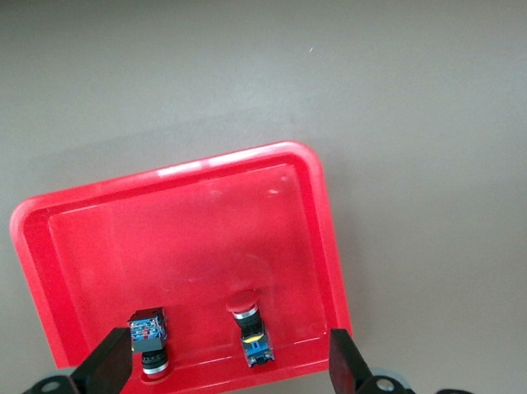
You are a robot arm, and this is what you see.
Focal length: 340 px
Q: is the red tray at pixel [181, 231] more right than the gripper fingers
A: no
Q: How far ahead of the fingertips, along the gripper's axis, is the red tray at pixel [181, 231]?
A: 0.217 m
